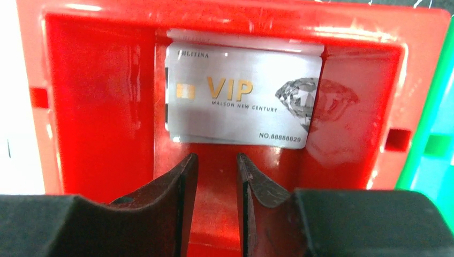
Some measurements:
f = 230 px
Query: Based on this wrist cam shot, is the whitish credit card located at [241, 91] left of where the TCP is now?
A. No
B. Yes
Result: A. No
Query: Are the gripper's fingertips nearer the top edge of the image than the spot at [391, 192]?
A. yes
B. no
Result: A. yes
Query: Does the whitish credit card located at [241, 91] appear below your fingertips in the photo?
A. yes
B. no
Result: B. no
